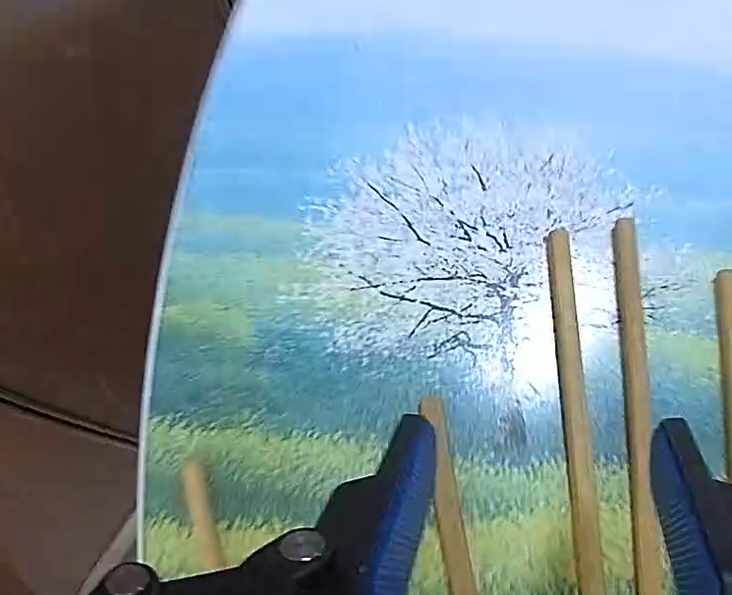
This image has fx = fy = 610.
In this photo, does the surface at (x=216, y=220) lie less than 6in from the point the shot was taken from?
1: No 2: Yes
1
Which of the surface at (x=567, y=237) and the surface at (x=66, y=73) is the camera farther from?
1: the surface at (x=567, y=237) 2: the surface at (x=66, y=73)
2
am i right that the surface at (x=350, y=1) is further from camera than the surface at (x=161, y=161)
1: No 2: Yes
1
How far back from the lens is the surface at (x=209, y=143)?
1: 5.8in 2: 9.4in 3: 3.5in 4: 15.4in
2
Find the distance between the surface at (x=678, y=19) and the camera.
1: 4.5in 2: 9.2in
2
